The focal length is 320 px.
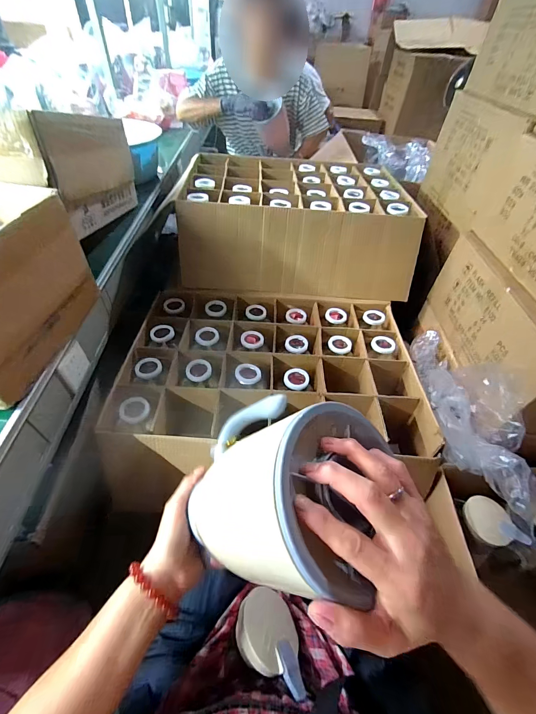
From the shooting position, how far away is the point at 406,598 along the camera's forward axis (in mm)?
192

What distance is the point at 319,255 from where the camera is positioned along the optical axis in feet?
2.935

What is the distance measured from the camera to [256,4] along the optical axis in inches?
42.20

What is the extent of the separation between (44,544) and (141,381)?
0.428m

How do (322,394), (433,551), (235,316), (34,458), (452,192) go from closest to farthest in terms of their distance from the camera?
(433,551)
(34,458)
(322,394)
(235,316)
(452,192)

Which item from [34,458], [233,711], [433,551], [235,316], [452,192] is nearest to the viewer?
[433,551]

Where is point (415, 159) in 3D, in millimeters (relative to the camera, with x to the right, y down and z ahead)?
(667, -891, 1463)

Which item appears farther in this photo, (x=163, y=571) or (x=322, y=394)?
(x=322, y=394)

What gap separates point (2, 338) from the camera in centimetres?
43.8

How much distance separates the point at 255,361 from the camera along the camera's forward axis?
750 mm

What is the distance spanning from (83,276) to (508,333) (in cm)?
81.9

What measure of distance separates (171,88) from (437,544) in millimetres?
2001

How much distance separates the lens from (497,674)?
227mm

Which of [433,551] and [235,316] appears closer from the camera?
[433,551]

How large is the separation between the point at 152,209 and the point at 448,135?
3.160 feet

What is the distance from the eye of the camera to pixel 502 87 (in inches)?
32.22

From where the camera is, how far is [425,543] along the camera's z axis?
0.682ft

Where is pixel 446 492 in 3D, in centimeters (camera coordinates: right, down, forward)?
(34.2, 25.9, 62.1)

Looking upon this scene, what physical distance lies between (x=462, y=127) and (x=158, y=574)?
129.6 cm

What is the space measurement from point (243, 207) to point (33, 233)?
0.502 m

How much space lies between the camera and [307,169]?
1106 millimetres

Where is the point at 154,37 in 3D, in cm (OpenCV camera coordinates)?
(-68.9, -192.9, 195.8)

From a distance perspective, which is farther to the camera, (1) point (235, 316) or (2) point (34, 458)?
(1) point (235, 316)
